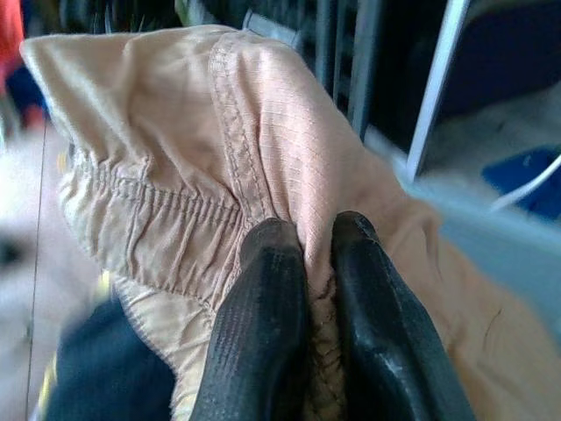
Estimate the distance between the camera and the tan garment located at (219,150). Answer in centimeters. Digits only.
11.1
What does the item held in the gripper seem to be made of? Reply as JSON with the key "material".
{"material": "fabric"}
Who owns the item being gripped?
I can't tell from the photo who owns it.
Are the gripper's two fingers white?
No, they're black.
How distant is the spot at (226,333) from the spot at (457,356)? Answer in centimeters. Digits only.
7.4
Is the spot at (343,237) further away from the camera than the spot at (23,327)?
no
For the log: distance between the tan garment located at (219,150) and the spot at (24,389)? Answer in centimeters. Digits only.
100.2
